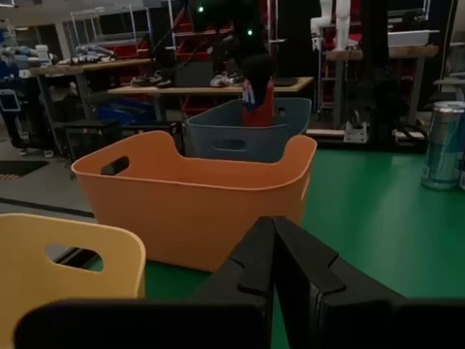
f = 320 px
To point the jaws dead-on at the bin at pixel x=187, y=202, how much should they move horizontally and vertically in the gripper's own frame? left 6.5 cm, down 7.7 cm
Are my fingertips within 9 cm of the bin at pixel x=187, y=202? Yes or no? no
